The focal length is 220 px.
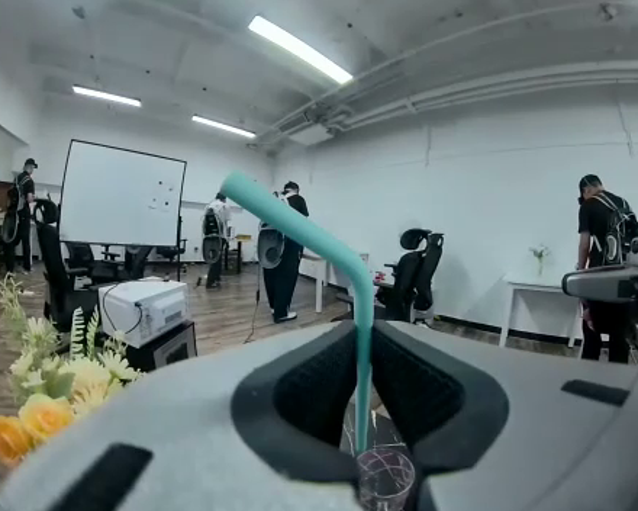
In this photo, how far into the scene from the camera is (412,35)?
5.989ft

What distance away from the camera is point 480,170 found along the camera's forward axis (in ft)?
6.802

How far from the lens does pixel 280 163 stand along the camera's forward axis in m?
5.696

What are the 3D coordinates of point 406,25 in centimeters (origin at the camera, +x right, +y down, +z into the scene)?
(99.1, -288.1, 168.2)

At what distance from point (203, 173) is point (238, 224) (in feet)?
4.909

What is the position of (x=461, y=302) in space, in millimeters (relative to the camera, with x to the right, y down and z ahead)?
(1763, 664, 2425)

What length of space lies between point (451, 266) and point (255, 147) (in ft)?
17.726

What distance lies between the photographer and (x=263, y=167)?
5.635 m

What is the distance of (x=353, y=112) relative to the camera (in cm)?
304.9

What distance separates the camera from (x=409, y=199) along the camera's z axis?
288.6cm

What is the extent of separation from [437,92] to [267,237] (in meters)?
2.631

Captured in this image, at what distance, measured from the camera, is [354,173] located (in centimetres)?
367.7

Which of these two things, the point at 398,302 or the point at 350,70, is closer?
the point at 398,302

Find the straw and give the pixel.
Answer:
(361, 346)

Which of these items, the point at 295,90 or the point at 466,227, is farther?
the point at 295,90

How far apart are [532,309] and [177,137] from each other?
6766 millimetres

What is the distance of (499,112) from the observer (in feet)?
5.759

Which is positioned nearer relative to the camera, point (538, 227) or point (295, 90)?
point (538, 227)
